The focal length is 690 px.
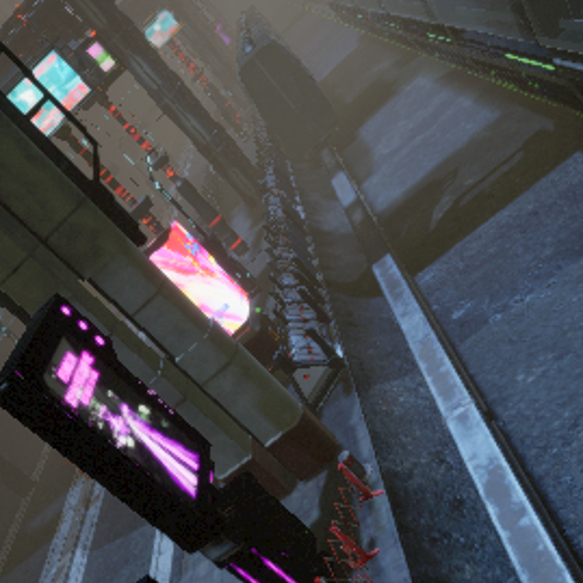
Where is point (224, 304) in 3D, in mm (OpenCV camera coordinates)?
(-2121, 540, 21447)

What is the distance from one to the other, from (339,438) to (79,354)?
6.22m

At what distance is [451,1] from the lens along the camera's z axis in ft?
74.8

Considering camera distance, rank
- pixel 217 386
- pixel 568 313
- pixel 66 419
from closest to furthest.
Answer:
1. pixel 66 419
2. pixel 217 386
3. pixel 568 313

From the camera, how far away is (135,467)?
8326 millimetres

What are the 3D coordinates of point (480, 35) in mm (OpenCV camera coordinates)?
(4944, -6576, 20114)

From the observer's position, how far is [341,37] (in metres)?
59.9

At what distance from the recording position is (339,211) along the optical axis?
1086 inches

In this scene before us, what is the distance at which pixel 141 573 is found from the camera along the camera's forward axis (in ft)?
49.1

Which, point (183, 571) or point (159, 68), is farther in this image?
point (159, 68)

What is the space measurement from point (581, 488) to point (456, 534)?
6.60 ft

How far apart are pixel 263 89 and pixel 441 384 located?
73.0 feet

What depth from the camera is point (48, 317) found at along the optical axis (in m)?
9.12

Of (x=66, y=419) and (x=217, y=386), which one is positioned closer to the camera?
(x=66, y=419)

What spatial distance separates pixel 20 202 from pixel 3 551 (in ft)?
54.5

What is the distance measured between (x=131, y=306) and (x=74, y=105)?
9.46 metres

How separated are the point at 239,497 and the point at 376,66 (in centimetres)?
3669

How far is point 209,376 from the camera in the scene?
12246 mm

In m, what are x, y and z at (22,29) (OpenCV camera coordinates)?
(-10.79, -10.13, 29.11)

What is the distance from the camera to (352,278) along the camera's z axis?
70.0 ft

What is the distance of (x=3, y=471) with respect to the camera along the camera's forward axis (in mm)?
25020

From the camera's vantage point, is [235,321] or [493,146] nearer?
[235,321]

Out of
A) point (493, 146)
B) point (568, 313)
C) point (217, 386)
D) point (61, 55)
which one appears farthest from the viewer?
point (493, 146)
